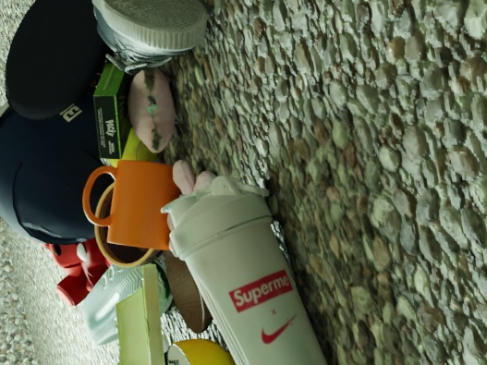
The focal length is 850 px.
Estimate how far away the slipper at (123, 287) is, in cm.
125.1
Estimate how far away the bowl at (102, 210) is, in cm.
107.8
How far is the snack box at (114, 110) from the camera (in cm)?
98.7
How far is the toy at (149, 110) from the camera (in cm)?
96.3
